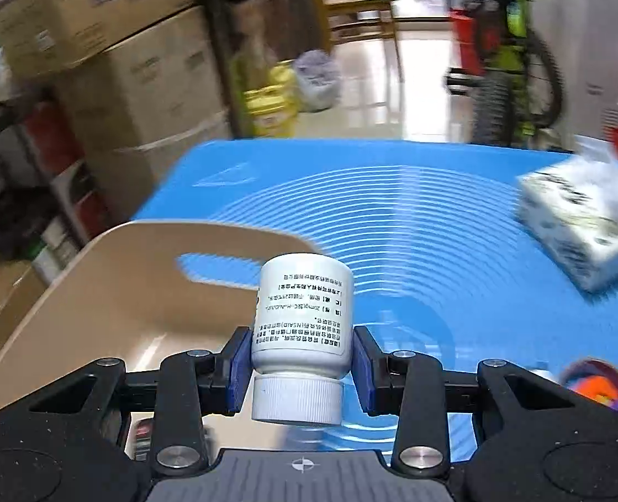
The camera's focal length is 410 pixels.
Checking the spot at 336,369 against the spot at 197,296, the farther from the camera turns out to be the spot at 197,296.
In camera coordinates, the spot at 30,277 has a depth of 0.868 m.
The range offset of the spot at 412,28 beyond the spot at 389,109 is 0.955 m.
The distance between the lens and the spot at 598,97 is 1.077 m.
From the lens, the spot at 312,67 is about 1.693 m away.
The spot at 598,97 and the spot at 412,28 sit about 1.972 m from each other.
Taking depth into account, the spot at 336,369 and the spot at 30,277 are 1.030 m apart.
